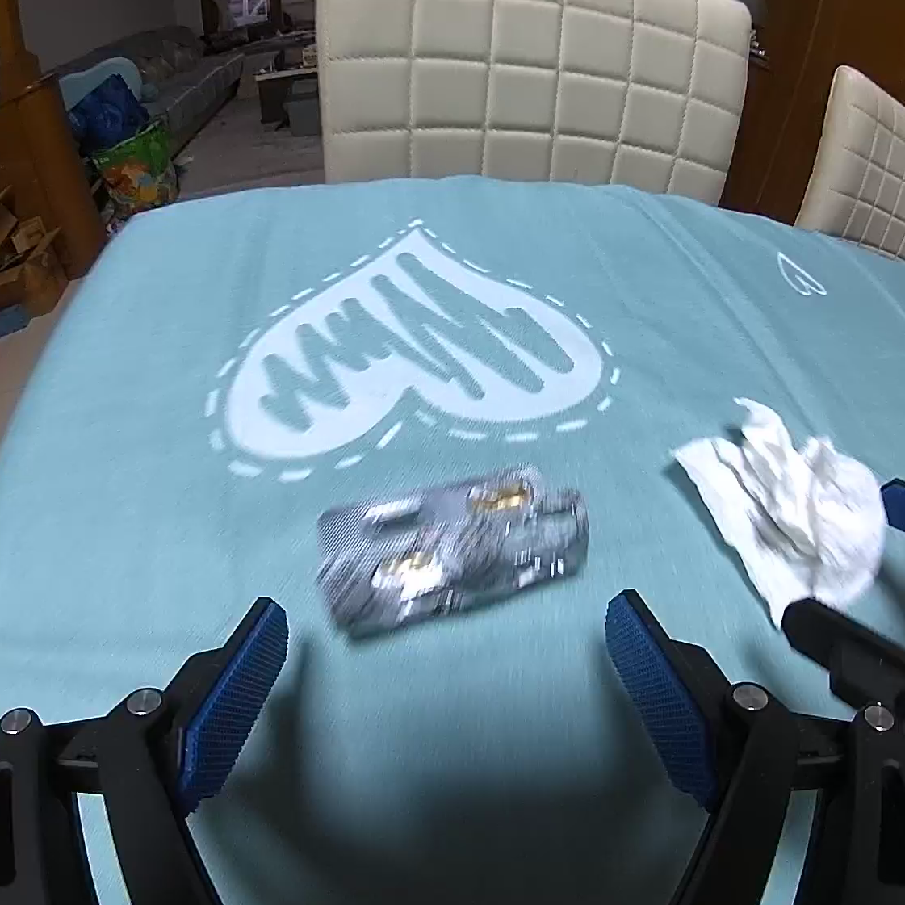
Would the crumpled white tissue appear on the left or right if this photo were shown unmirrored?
Right
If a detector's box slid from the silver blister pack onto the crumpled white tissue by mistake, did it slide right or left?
Right
